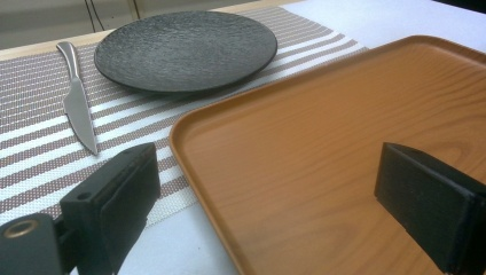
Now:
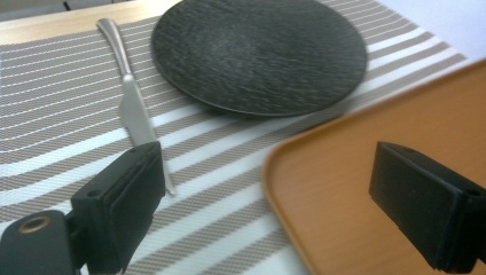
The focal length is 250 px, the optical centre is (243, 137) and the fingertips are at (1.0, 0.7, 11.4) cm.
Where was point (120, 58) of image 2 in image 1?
[71, 67]
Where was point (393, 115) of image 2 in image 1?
[301, 89]
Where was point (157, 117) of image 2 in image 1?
[96, 106]
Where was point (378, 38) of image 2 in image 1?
[298, 41]
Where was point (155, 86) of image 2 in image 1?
[99, 86]
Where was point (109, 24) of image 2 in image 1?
[67, 46]
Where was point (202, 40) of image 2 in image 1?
[139, 48]
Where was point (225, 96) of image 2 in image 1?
[154, 83]
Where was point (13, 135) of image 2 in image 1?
out of view
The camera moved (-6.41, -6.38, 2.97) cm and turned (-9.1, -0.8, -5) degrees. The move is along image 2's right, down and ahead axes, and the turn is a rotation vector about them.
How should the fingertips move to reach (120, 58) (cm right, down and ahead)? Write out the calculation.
Match in image 1: (71, 67)
Lens distortion: small
With the camera's turn undone = (71, 67) rotated by (9.1, 0.8, 5) degrees = (74, 7)
Shift in y = 7 - 58 = -51 px
Pixels from centre = 7 - 137 = -130 px
Depth = (focal length * move down - pixels from centre * move ahead) / shift = (250 * (-6.38) - (-130) * 2.97) / (-51) = (-1595 - (-386.1)) / (-51) = -1208.9 / (-51) = 23.7 cm
Right of the camera ≈ -11.8 cm
Down from the camera ≈ -7.6 cm
Offset = (right, down, depth) - fingertips = (-11.8, -7.6, 23.7) - (1.0, 0.7, 11.4) = (-12.8, -8.3, 12.3) cm
Between the fingers? no
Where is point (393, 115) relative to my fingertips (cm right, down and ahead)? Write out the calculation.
Match in image 1: (301, 89)
Lens distortion: small
With the camera's turn undone = (301, 89) rotated by (9.1, 0.8, 5) degrees = (313, 52)
Shift in x = 313 - 393 = -80 px
Pixels from centre = 313 - 243 = 70 px
Depth = (focal length * move right - pixels from centre * move ahead) / shift = (250 * (-6.41) - 70 * 2.97) / (-80) = (-1602.5 - 207.9) / (-80) = -1810.4 / (-80) = 22.6 cm
Right of the camera ≈ 13.8 cm
Down from the camera ≈ -2.1 cm
Offset = (right, down, depth) - fingertips = (13.8, -2.1, 22.6) - (1.0, 0.7, 11.4) = (12.8, -2.8, 11.2) cm
Between the fingers? no
